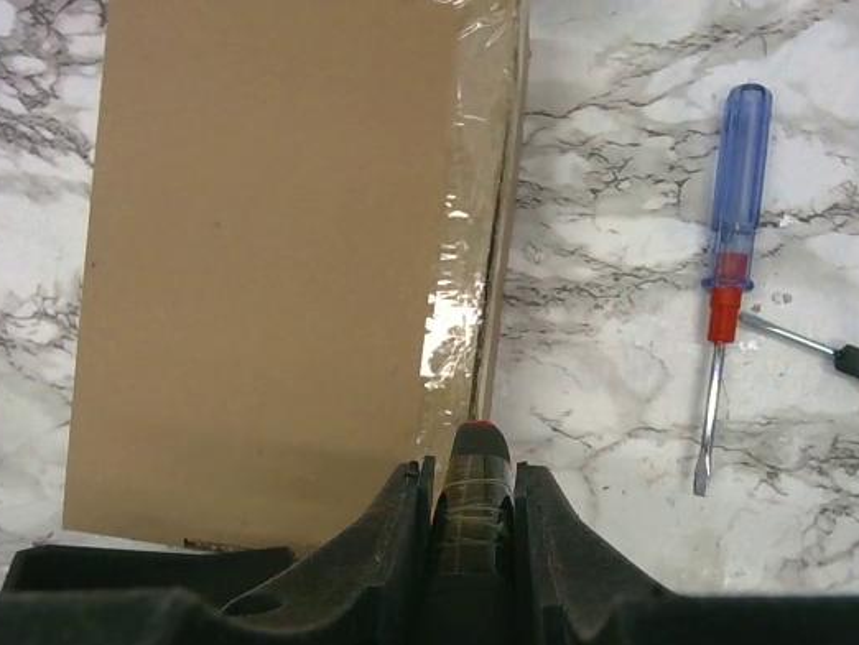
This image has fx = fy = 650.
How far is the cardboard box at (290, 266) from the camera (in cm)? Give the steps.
Physical size: about 18.6 cm
Edges: (89, 248), (500, 285)
Size in pixels = sqrt((500 - 89)^2 + (285 - 248)^2) = 413 px
Distance = focal length * physical size / size in pixels = 650 * 18.6 / 413 = 29.3 cm
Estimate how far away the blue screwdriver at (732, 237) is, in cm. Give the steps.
Physical size: about 19.4 cm
Edges: (706, 491), (749, 84)
Size in pixels = sqrt((749 - 706)^2 + (491 - 84)^2) = 409 px
Distance = focal length * physical size / size in pixels = 650 * 19.4 / 409 = 30.8 cm
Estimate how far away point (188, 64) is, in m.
0.278
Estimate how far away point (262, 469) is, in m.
0.278
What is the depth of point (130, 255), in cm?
28.3
